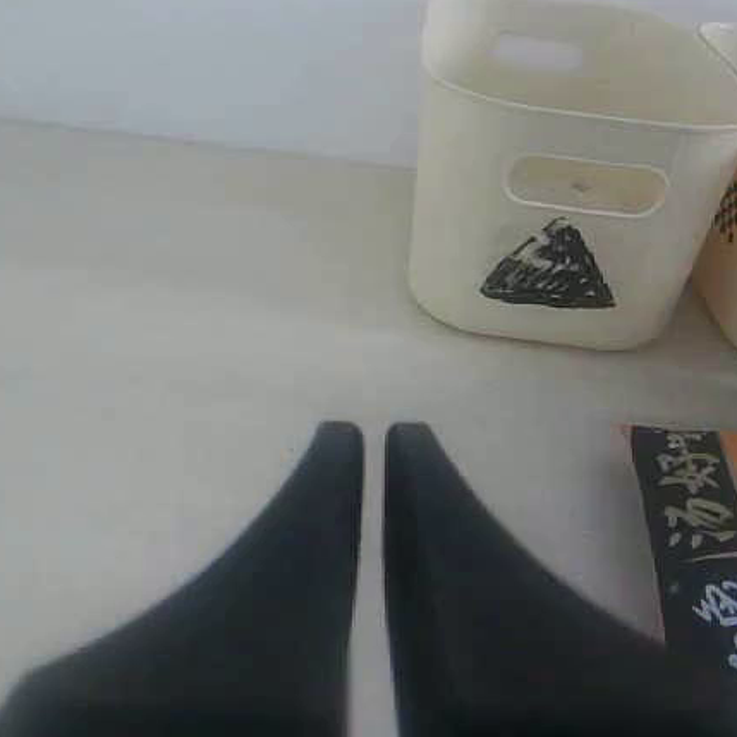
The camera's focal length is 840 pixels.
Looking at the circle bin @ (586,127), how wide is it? About 15.0 cm, judging by the image.
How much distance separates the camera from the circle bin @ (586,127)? The camera is 39.5 cm from the circle bin @ (586,127).
